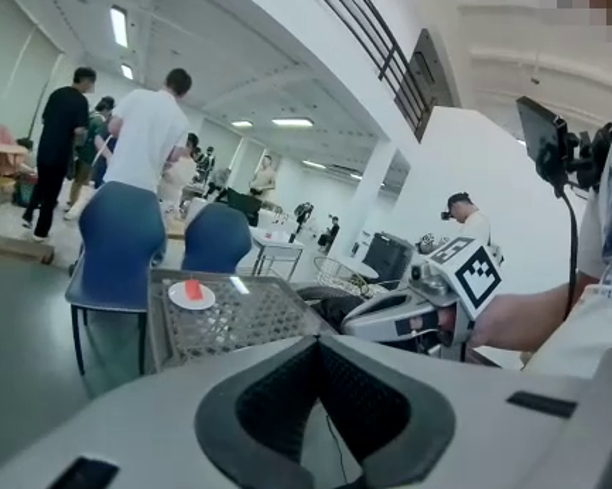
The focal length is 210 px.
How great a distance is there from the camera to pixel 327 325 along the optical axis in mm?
847

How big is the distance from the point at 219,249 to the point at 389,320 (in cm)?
126.9

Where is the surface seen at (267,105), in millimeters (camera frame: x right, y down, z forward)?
(-764, -2733, 3681)

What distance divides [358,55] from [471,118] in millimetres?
2358

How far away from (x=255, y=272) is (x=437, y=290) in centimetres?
225.7

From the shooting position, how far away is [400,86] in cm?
264.1

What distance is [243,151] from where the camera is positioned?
509.7 centimetres

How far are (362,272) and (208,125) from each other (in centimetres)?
532.5

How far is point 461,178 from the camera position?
2.76 metres

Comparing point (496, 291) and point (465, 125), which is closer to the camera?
point (496, 291)

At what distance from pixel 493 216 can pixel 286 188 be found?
4.64 m

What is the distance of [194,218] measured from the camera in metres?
1.22

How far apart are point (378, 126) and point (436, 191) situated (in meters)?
1.43

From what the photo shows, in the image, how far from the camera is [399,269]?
2710 mm

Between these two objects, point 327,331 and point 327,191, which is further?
point 327,191

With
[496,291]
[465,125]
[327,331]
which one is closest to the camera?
[496,291]

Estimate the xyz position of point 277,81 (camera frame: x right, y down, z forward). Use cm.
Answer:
(-41.0, -229.6, 252.3)

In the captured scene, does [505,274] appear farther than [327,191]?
No

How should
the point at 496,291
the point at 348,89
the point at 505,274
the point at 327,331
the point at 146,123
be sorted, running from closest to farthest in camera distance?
1. the point at 496,291
2. the point at 327,331
3. the point at 146,123
4. the point at 348,89
5. the point at 505,274

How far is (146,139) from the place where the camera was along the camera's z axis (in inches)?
39.64

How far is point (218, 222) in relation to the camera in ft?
4.26

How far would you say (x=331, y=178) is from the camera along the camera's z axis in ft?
17.58

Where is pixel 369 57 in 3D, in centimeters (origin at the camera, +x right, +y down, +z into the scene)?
(78.7, -233.4, 204.7)
